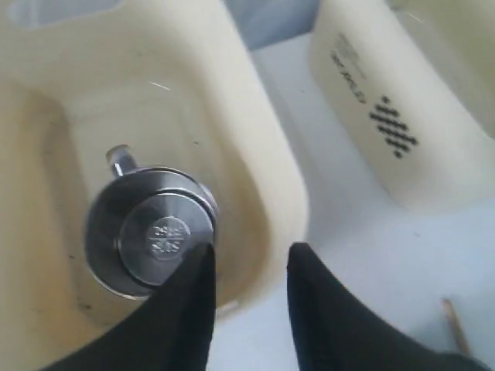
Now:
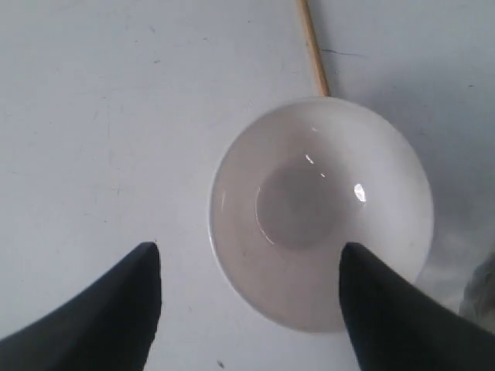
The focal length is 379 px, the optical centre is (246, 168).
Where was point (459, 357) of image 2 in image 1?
on the gripper
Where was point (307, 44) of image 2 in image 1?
out of view
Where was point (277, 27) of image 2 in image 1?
out of view
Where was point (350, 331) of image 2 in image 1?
on the gripper
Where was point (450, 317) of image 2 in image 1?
on the gripper
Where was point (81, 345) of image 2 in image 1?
on the gripper
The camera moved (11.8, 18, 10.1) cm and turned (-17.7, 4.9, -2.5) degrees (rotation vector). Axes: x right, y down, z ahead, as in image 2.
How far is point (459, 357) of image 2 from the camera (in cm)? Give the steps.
In image 1: it moves with the camera, so can't triangulate
Estimated depth ≈ 6.2 cm
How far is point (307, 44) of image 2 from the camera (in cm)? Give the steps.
In image 1: out of view, so can't triangulate
Estimated depth ≈ 25.1 cm
